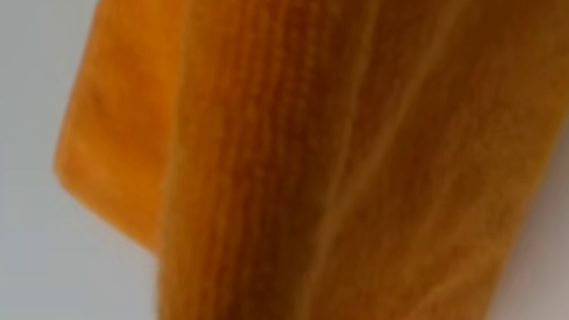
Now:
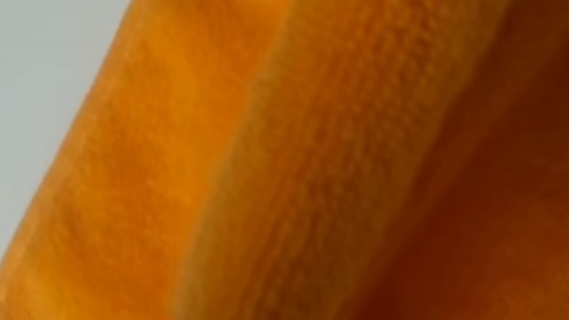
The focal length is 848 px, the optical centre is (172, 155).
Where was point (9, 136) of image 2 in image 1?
[38, 54]
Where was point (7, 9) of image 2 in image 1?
out of view
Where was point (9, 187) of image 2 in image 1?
[44, 89]
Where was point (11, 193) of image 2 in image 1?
[46, 92]
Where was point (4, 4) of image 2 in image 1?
out of view
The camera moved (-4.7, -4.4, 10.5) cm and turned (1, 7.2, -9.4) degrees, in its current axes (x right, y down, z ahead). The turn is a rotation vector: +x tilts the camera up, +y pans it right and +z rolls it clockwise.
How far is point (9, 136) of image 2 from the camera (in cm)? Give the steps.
In image 1: (38, 54)
Lens distortion: small
Corrected for the turn = (38, 54) rotated by (-1, -7.2, 9.4) degrees = (-55, 37)
Parallax in y = 37 − 136 = -99 px
Pixels from centre = 37 − 155 = -118 px
Depth = (focal length × move down − pixels from centre × move ahead) ÷ parallax = (848 × (-4.4) − (-118) × 10.5) ÷ (-99) = (-3731.2 − (-1239)) ÷ (-99) = -2492.2 ÷ (-99) = 25.2 cm
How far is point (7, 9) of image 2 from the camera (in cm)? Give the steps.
In image 1: out of view, so can't triangulate
Depth ≈ 25.8 cm
